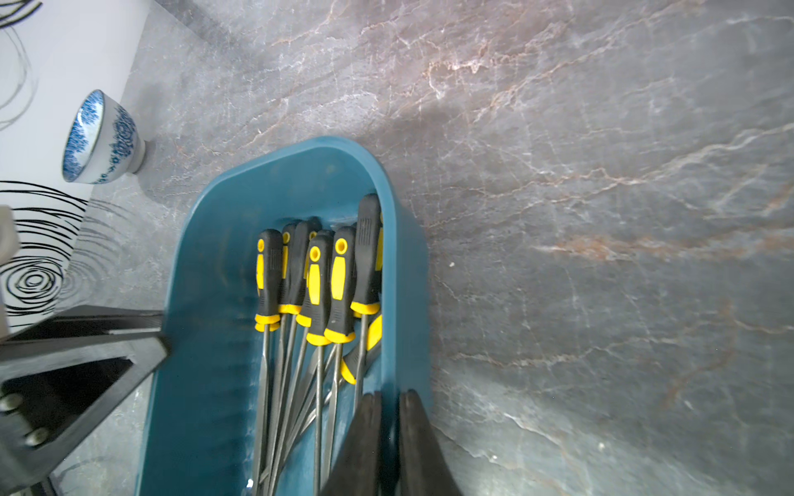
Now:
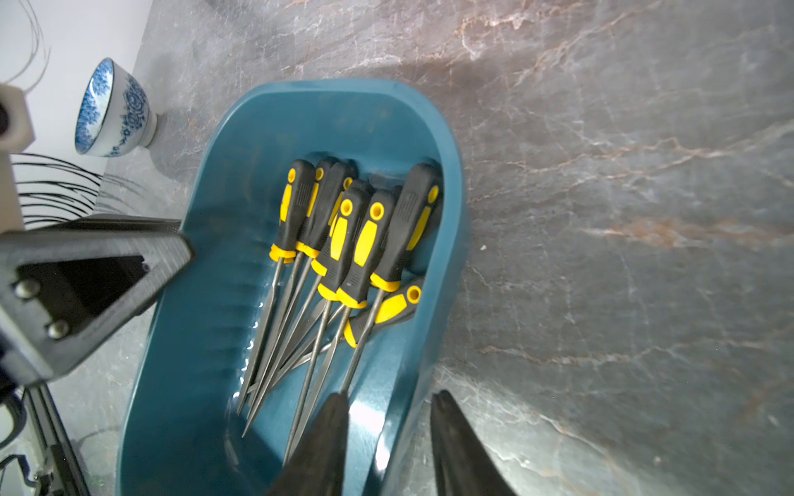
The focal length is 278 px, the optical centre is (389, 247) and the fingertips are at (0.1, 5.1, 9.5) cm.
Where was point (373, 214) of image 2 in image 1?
[338, 250]
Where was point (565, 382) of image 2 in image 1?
[524, 382]
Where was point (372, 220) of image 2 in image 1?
[339, 255]
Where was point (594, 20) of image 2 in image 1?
[537, 68]
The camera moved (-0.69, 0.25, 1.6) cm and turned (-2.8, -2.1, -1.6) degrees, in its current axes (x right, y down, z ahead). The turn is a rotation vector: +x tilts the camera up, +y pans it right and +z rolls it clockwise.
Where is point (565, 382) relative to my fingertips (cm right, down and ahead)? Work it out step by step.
Match in image 1: (524, 382)
Lens distortion: small
With the camera's turn undone = (524, 382) rotated by (2.8, 2.1, 1.6) degrees = (530, 372)
Disparity in x = 530 - 565 = -35 px
Pixels from centre = 530 - 389 = 141 px
Depth = (focal length × move right - pixels from centre × move ahead) / disparity = (278 × (-0.69) - 141 × 1.6) / (-35) = (-191.82 - 225.6) / (-35) = -417.42 / (-35) = 11.9 cm
Right of the camera ≈ 7.6 cm
Down from the camera ≈ 5.4 cm
Offset = (right, down, depth) - fingertips = (7.6, 5.4, 11.9) - (0.1, 5.1, 9.5) = (7.5, 0.3, 2.4) cm
Is that point where the fingertips would close? no
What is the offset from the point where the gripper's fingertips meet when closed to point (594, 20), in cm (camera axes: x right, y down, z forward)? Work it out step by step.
Match in image 1: (537, 68)
Lens distortion: small
With the camera's turn undone = (537, 68) rotated by (2.8, 2.1, 1.6) degrees = (561, 49)
Disparity in x = 561 - 594 = -33 px
Pixels from centre = 561 - 389 = 172 px
Depth = (focal length × move right - pixels from centre × move ahead) / disparity = (278 × (-0.69) - 172 × 1.6) / (-33) = (-191.82 - 275.2) / (-33) = -467.02 / (-33) = 14.2 cm
Right of the camera ≈ 10.6 cm
Down from the camera ≈ -10.8 cm
Offset = (right, down, depth) - fingertips = (10.6, -10.8, 14.2) - (0.1, 5.1, 9.5) = (10.5, -15.9, 4.7) cm
Is that point where the fingertips would close? no
